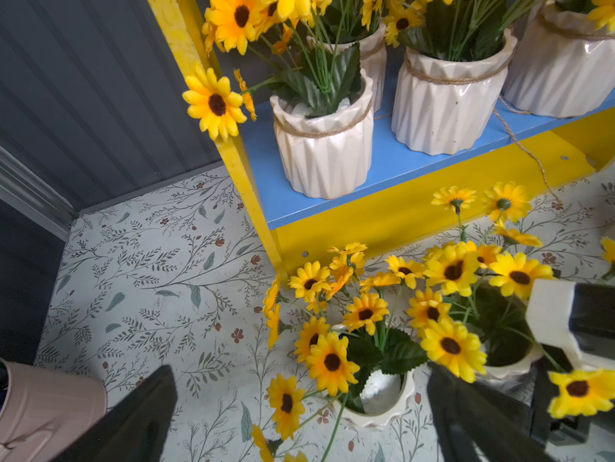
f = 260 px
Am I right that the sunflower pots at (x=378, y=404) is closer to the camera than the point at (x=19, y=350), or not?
Yes.
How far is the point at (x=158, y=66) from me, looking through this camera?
41.1cm.
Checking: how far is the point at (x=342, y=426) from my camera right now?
27.0cm.
